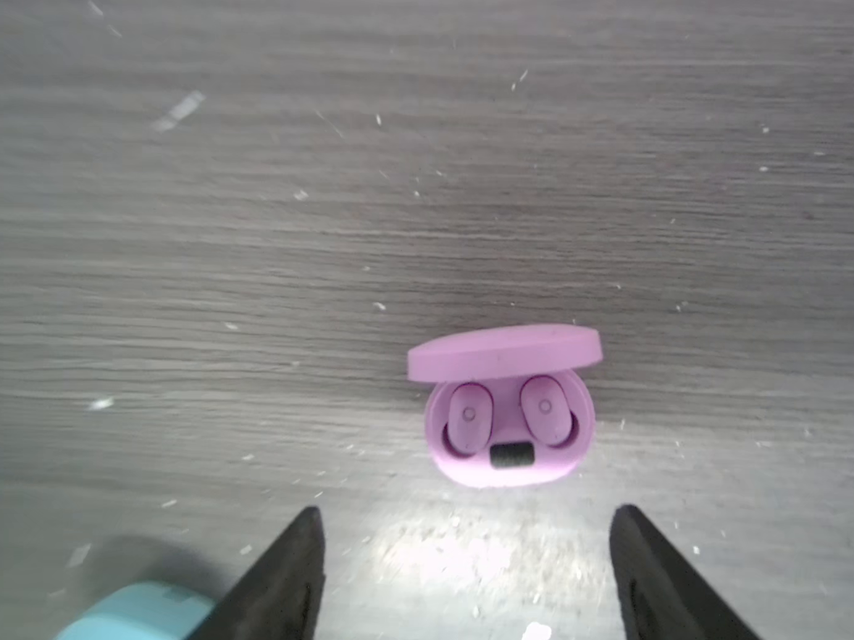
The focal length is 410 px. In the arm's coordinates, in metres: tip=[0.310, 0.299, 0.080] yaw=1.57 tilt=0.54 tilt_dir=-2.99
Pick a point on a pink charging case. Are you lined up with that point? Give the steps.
Pink charging case: at (507, 423)
Spot straight below the gripper: (490, 465)
Offset right in the picture ≈ 0.006 m
Offset up in the picture ≈ 0.012 m
Picture right, in the arm's axes = (cos(yaw), sin(yaw)) = (cos(1.57), sin(1.57)) = (0.001, 1.000)
Picture up, in the arm's axes = (-sin(yaw), cos(yaw)) = (-1.000, 0.001)
Move = offset right * picture right + offset up * picture up = 0.006 * (0.001, 1.000) + 0.012 * (-1.000, 0.001) = (-0.012, 0.006) m
Goal = tip + move = (0.310, 0.299) + (-0.012, 0.006) = (0.298, 0.305) m
Length of the move = sqrt((-0.012)^2 + 0.006^2) = 0.013 m
Lined up (within 0.02 m)? 0.013 < 0.02, so yes
